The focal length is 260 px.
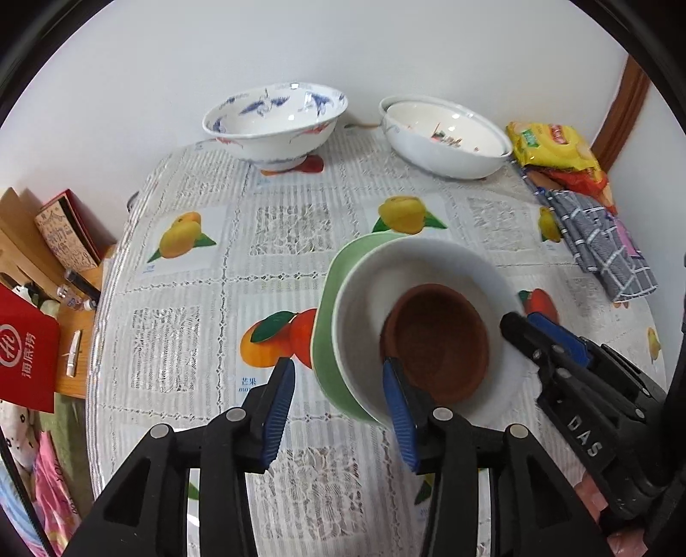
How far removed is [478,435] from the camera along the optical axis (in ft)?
0.224

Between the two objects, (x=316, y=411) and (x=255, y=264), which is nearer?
(x=316, y=411)

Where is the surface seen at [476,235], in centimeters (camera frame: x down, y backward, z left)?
(-7.1, -26.4, -15.5)

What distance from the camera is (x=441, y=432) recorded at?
0.226ft

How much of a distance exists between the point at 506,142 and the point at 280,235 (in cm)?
34.1

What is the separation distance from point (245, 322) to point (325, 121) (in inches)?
8.40

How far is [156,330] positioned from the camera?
0.662 feet

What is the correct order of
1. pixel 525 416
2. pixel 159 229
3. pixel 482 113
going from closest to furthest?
pixel 525 416
pixel 159 229
pixel 482 113

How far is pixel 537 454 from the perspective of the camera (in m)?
0.052

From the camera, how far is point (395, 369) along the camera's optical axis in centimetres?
10.4

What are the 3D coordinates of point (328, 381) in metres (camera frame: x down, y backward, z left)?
(0.049, -0.148, 0.006)

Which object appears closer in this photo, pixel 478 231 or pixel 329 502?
pixel 329 502

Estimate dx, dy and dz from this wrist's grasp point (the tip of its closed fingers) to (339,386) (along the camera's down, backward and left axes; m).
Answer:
(0.017, -0.018, -0.001)

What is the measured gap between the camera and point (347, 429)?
0.574 feet

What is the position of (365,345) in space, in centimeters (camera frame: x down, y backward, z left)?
(2.6, -14.1, -1.4)

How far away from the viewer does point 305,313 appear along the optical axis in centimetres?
21.6

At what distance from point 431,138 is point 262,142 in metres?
0.271

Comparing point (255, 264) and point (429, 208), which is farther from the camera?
point (429, 208)

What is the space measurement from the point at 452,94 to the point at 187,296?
49.8 cm

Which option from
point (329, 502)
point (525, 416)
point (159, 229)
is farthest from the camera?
point (159, 229)

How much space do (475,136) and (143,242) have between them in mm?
494

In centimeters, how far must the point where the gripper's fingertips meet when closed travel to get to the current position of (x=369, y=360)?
1.8

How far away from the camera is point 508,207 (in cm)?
29.0

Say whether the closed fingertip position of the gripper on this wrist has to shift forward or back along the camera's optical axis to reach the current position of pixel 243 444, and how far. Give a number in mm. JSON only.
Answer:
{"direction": "back", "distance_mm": 63}

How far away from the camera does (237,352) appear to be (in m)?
0.198

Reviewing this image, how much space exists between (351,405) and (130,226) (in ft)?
1.132

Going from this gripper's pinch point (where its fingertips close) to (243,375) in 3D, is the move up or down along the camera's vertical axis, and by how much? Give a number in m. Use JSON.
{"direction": "down", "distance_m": 0.025}
